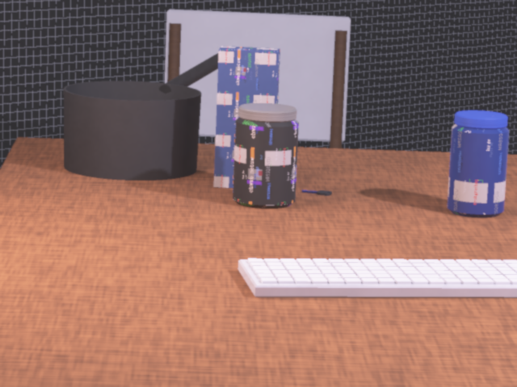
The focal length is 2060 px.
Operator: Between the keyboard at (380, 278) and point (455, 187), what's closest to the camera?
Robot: keyboard at (380, 278)
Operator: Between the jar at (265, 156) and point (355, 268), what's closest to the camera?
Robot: point (355, 268)
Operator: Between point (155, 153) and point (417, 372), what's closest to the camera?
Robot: point (417, 372)
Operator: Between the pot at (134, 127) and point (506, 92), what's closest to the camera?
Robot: pot at (134, 127)
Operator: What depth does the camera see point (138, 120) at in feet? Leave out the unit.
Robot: 9.5
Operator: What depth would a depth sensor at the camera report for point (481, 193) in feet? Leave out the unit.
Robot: 9.0
